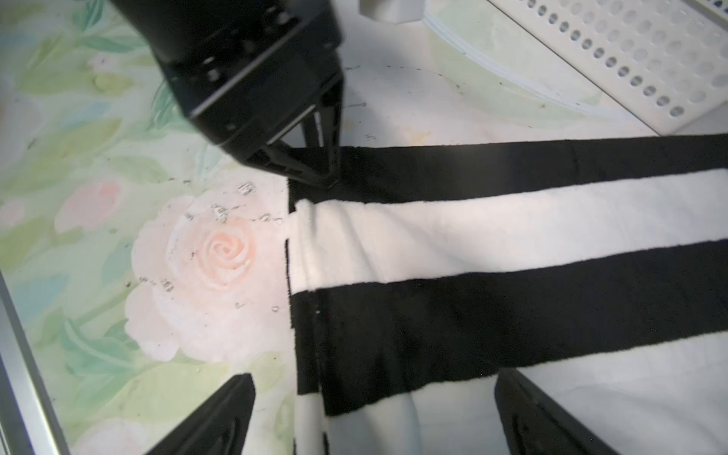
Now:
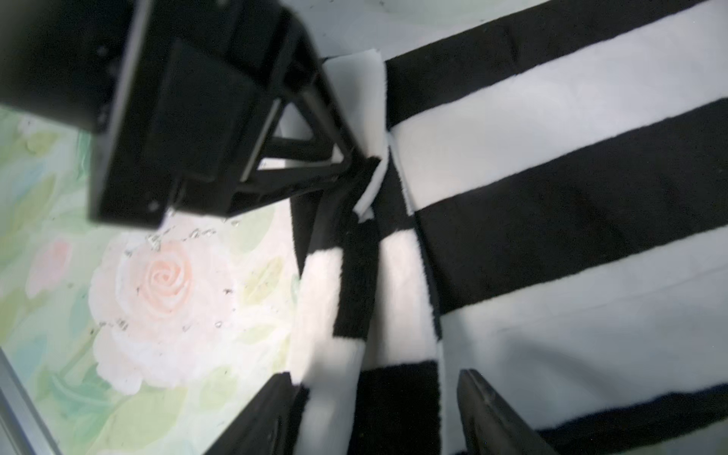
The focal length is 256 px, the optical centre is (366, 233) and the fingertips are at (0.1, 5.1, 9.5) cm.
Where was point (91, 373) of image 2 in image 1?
[117, 329]
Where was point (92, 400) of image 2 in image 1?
[111, 359]
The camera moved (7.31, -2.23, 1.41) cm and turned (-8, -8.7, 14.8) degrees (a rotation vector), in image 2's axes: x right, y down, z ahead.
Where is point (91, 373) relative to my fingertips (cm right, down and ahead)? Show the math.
Same point in image 1: (117, 329)
Lens distortion: small
Without the rotation = (117, 329) rotated by (8, 8.7, -14.8) degrees = (215, 328)
Shift in x = 215 - 91 = 124 px
Pixels from centre = 215 - 366 = -151 px
Depth = (focal length * move right - pixels from centre * move ahead) / shift = (256 * 7.31 - (-151) * 1.41) / 124 = (1871.36 - (-212.91)) / 124 = 2084.27 / 124 = 16.8 cm
Right of the camera ~ -18.1 cm
Down from the camera ~ 8.6 cm
From the fingertips = (right, down, depth) - fingertips = (-18.1, 8.6, 16.8) - (0.1, 5.1, 9.5) = (-18.2, 3.5, 7.3) cm
Between the fingers? no
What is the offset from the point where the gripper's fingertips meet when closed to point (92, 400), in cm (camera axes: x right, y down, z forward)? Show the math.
Same point in image 1: (111, 359)
Lens distortion: small
Without the rotation = (111, 359) rotated by (8, 8.7, -14.8) degrees = (219, 351)
Shift in x = 219 - 92 = 127 px
Pixels from centre = 219 - 366 = -147 px
Depth = (focal length * move right - pixels from centre * move ahead) / shift = (256 * 7.31 - (-147) * 1.41) / 127 = (1871.36 - (-207.27)) / 127 = 2078.63 / 127 = 16.4 cm
Right of the camera ~ -17.6 cm
Down from the camera ~ 10.0 cm
From the fingertips = (right, down, depth) - fingertips = (-17.6, 10.0, 16.4) - (0.1, 5.1, 9.5) = (-17.7, 4.9, 6.9) cm
Between the fingers? no
